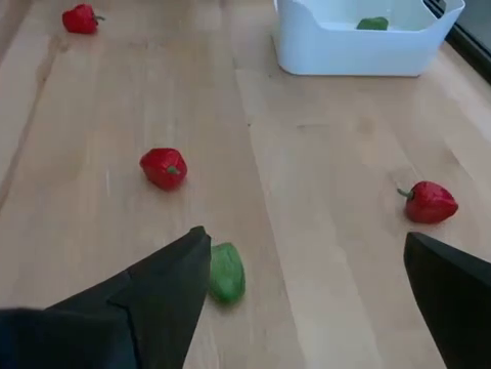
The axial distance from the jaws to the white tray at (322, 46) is twenty-seven centimetres.
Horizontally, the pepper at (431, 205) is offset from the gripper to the right.
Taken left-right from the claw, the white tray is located three centimetres to the right.
